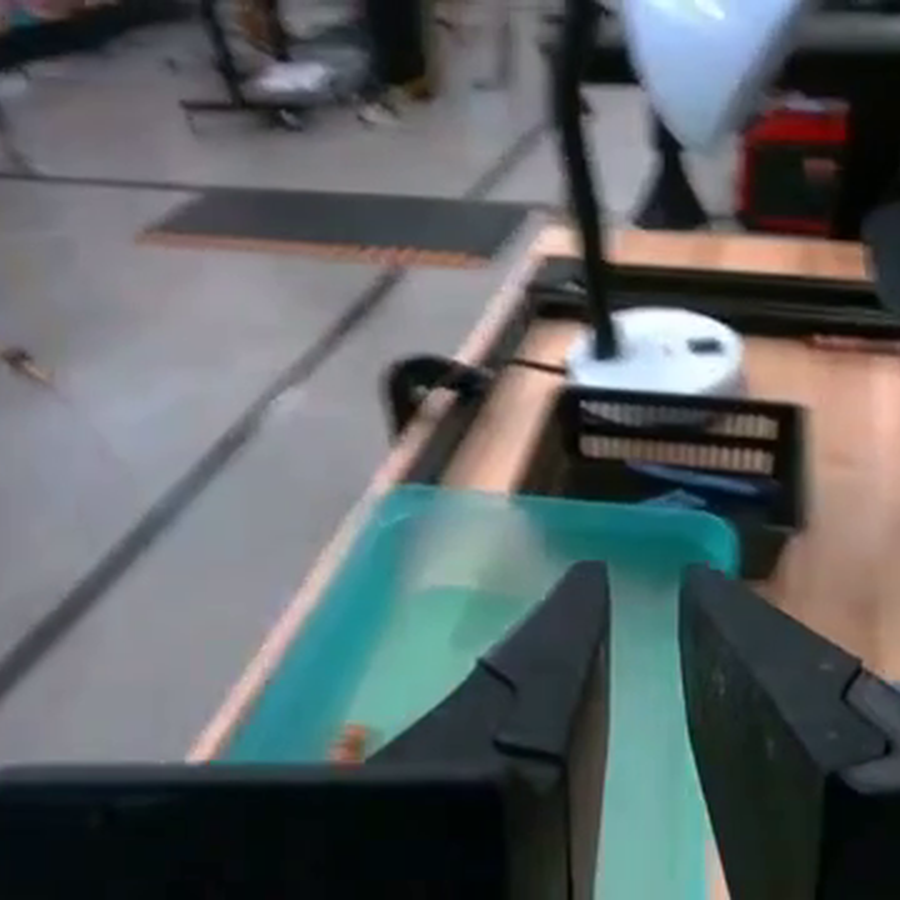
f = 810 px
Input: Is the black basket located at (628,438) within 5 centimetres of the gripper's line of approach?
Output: No
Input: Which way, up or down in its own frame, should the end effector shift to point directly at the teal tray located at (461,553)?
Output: Down
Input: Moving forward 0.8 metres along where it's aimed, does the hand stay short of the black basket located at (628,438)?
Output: No
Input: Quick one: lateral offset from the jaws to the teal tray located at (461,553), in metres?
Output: 0.073 metres left
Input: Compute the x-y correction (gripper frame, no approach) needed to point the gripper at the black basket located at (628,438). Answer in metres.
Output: 0.024 metres right, 0.110 metres down
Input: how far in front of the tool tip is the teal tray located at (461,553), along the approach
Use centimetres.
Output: About 30.6 centimetres
